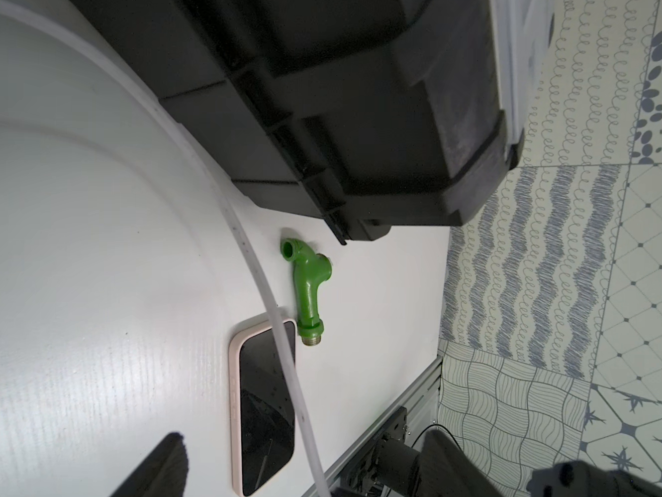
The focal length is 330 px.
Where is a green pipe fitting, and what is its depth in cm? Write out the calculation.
Position in the image: (308, 284)
Edge pixels: (302, 240), (322, 334)
Apparent size = √((322 − 302)² + (334 − 240)²) = 96 px
Physical size ≈ 9.2 cm
Depth = focal length × physical size ÷ apparent size = 330 × 9.2 ÷ 96 = 31.6 cm
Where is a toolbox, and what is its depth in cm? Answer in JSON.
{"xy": [349, 98], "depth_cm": 12.7}
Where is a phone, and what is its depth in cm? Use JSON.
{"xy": [262, 408], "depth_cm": 30.5}
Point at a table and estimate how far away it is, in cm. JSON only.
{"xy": [14, 279], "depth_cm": 16.5}
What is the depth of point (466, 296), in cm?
71.1
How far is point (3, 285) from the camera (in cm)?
16.3
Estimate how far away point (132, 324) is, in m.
0.21
